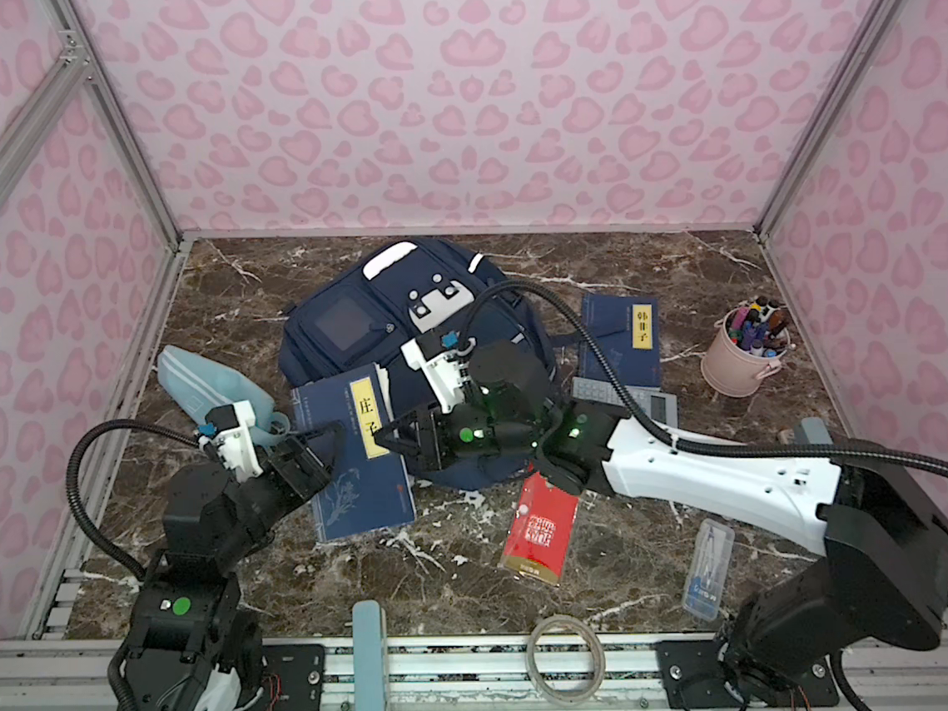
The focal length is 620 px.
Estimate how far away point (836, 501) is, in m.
0.461
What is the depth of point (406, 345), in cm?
70.1
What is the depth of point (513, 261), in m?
1.189
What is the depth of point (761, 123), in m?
1.086
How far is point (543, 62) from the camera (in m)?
0.997
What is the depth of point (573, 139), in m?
1.109
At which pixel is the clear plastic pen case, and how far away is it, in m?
(707, 579), 0.807 m
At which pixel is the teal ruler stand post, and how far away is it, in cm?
(370, 620), 74.0 cm
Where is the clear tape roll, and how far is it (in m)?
(601, 659), 0.742 m
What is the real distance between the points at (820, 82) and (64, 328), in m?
1.266
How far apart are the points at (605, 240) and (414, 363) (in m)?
0.659
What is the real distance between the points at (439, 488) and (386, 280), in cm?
35.8
